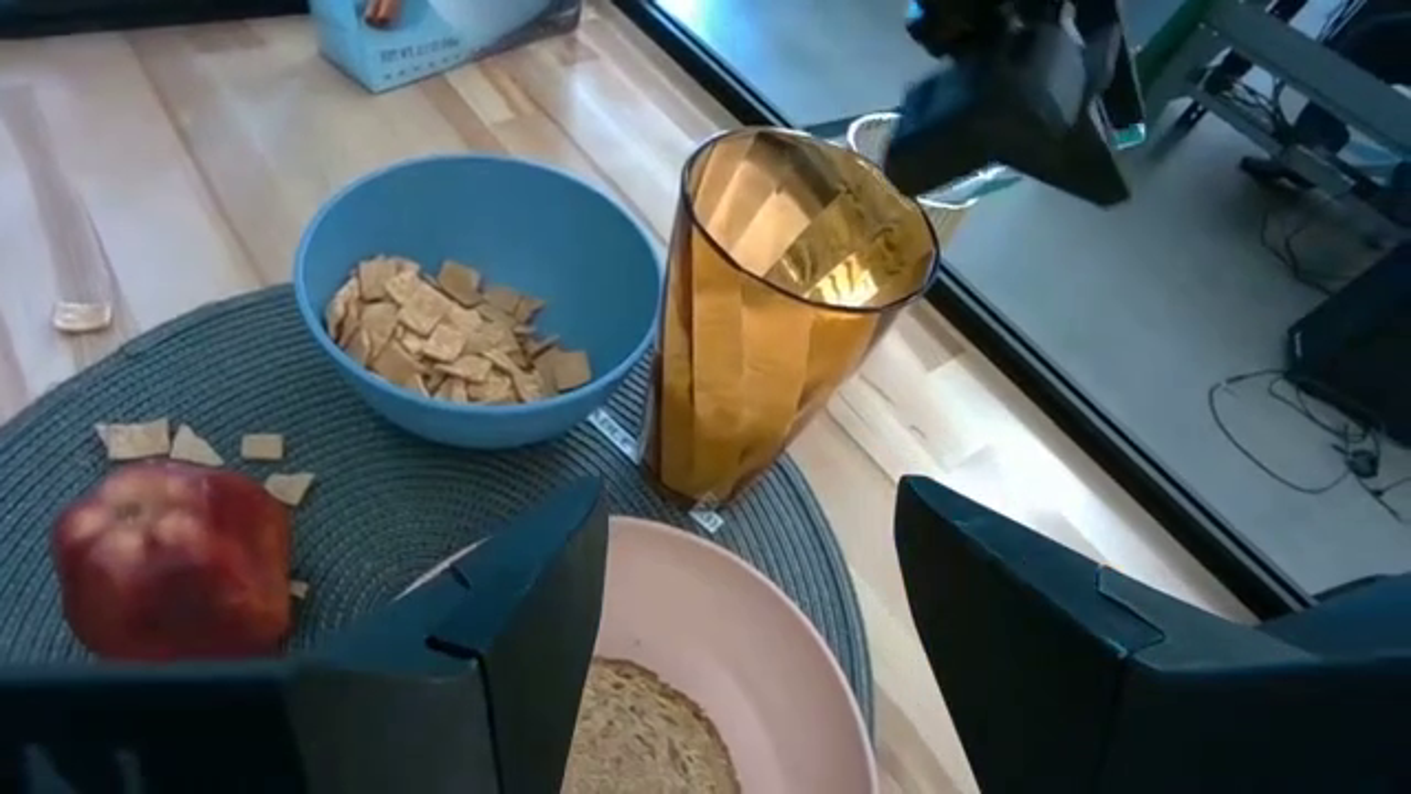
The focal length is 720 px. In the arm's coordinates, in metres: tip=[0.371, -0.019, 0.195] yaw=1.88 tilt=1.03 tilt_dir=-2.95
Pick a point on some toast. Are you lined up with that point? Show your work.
Toast: at (649, 748)
Spot straight below the gripper: (629, 772)
Offset right in the image ≈ 0.007 m
Offset up in the image ≈ 0.008 m
Image right, in the arm's axes = (cos(yaw), sin(yaw)) = (cos(1.88), sin(1.88)) = (-0.304, 0.953)
Image up, in the arm's axes = (-sin(yaw), cos(yaw)) = (-0.953, -0.304)
Move = offset right × image right + offset up × image up = 0.007 × (-0.304, 0.953) + 0.008 × (-0.953, -0.304) = (-0.010, 0.004) m
Goal = tip + move = (0.371, -0.019) + (-0.010, 0.004) = (0.361, -0.015) m
Length of the move = √((-0.010)² + 0.004²) = 0.011 m
Lined up (within 0.02 m)? 0.011 < 0.02, so yes
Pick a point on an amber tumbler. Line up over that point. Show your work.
Amber tumbler: at (801, 261)
Spot straight below the gripper: (629, 772)
Offset right in the image ≈ 0.044 m
Offset up in the image ≈ 0.162 m
Image right, in the arm's axes = (cos(yaw), sin(yaw)) = (cos(1.88), sin(1.88)) = (-0.304, 0.953)
Image up, in the arm's axes = (-sin(yaw), cos(yaw)) = (-0.953, -0.304)
Move = offset right × image right + offset up × image up = 0.044 × (-0.304, 0.953) + 0.162 × (-0.953, -0.304) = (-0.168, -0.007) m
Goal = tip + move = (0.371, -0.019) + (-0.168, -0.007) = (0.203, -0.026) m
Length of the move = √((-0.168)² + (-0.007)²) = 0.168 m
Lined up already (within 0.02 m)? 0.168 ≥ 0.02, so no
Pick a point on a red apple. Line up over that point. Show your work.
Red apple: at (168, 550)
Spot straight below the gripper: (629, 772)
Offset right in the image ≈ -0.143 m
Offset up in the image ≈ 0.037 m
Image right, in the arm's axes = (cos(yaw), sin(yaw)) = (cos(1.88), sin(1.88)) = (-0.304, 0.953)
Image up, in the arm's axes = (-sin(yaw), cos(yaw)) = (-0.953, -0.304)
Move = offset right × image right + offset up × image up = -0.143 × (-0.304, 0.953) + 0.037 × (-0.953, -0.304) = (0.008, -0.148) m
Goal = tip + move = (0.371, -0.019) + (0.008, -0.148) = (0.379, -0.167) m
Length of the move = √(0.008² + (-0.148)²) = 0.148 m
Lined up already (within 0.02 m)? 0.148 ≥ 0.02, so no
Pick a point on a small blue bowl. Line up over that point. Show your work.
Small blue bowl: at (497, 212)
Spot straight below the gripper: (629, 772)
Offset right in the image ≈ -0.088 m
Offset up in the image ≈ 0.240 m
Image right, in the arm's axes = (cos(yaw), sin(yaw)) = (cos(1.88), sin(1.88)) = (-0.304, 0.953)
Image up, in the arm's axes = (-sin(yaw), cos(yaw)) = (-0.953, -0.304)
Move = offset right × image right + offset up × image up = -0.088 × (-0.304, 0.953) + 0.240 × (-0.953, -0.304) = (-0.202, -0.157) m
Goal = tip + move = (0.371, -0.019) + (-0.202, -0.157) = (0.169, -0.176) m
Length of the move = √((-0.202)² + (-0.157)²) = 0.256 m
Lined up already (within 0.02 m)? 0.256 ≥ 0.02, so no
